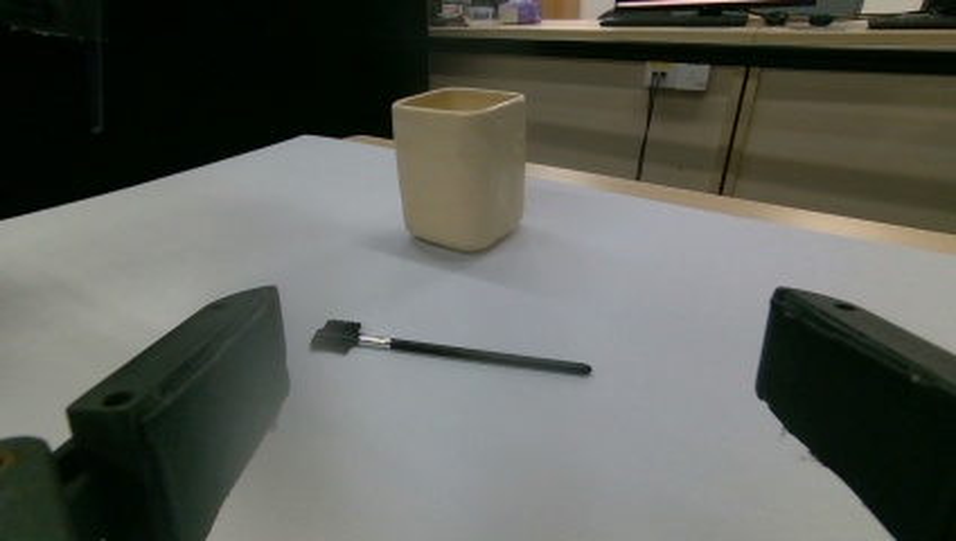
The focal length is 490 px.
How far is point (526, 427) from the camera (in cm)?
23.6
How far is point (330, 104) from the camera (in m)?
1.36
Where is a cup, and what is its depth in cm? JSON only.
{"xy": [456, 125], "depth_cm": 33.2}
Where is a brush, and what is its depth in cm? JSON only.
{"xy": [339, 334], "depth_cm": 29.6}
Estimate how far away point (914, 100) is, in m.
1.17
